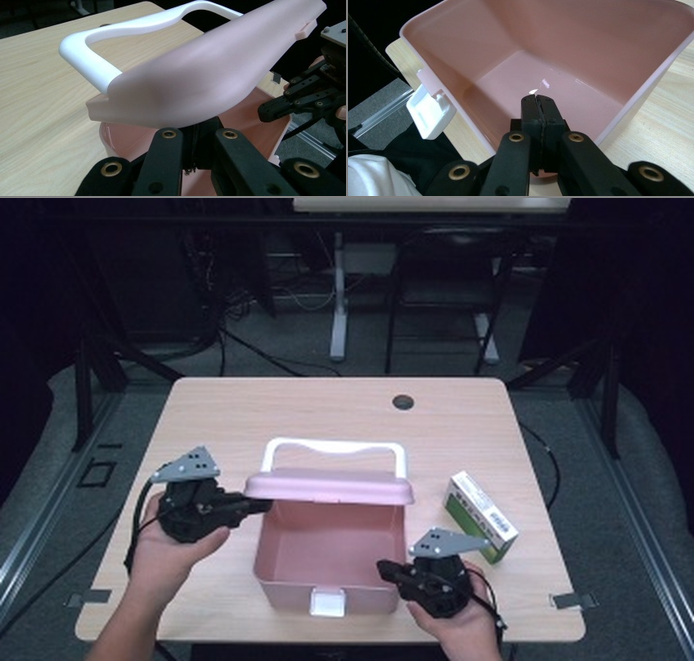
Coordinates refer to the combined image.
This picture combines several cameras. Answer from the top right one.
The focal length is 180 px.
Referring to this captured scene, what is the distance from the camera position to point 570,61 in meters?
0.25

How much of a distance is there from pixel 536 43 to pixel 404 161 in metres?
0.26

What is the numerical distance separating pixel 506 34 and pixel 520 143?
248 mm

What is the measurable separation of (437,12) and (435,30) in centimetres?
2.0

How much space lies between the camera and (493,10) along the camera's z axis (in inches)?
9.65

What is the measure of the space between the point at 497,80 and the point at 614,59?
6.62 inches

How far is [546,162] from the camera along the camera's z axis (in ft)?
0.26

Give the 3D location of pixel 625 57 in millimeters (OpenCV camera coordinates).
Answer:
(101, -39, 171)

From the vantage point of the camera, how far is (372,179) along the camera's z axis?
0.20 metres

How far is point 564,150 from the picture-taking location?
2.64 inches

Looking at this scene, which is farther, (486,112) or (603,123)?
(486,112)

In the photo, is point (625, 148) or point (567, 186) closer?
point (567, 186)

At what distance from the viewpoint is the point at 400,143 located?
293mm

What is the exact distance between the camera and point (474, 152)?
0.22 metres

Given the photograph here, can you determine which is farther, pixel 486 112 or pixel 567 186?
pixel 486 112

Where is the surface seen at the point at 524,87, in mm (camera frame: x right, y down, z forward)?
(6, -15, 266)

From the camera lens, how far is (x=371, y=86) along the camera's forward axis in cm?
100.4
